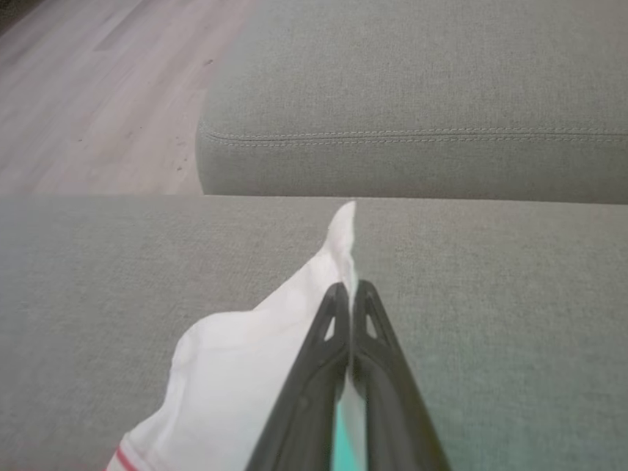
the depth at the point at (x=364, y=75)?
361mm
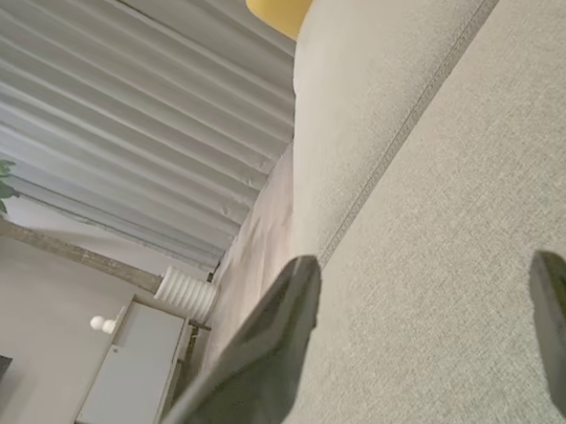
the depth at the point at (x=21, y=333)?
3178mm
